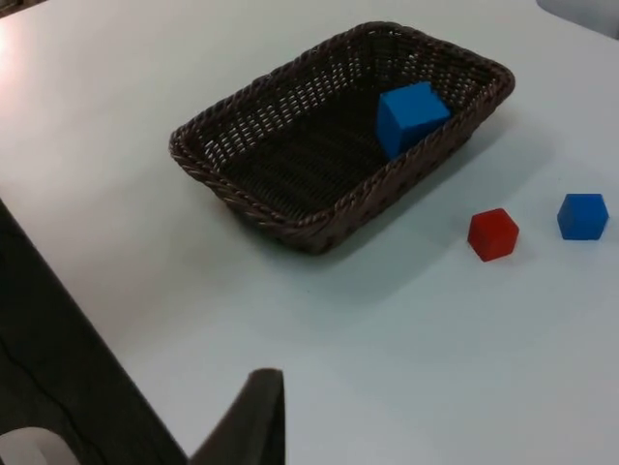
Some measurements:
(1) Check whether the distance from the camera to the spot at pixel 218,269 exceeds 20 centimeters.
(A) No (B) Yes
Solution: B
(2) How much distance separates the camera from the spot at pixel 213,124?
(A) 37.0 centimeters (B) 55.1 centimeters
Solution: B
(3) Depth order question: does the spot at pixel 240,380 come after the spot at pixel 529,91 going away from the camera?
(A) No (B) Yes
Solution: A
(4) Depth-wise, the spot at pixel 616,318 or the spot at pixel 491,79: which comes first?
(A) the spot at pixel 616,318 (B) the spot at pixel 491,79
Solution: A
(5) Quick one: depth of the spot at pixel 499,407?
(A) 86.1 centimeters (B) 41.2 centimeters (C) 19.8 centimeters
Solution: B
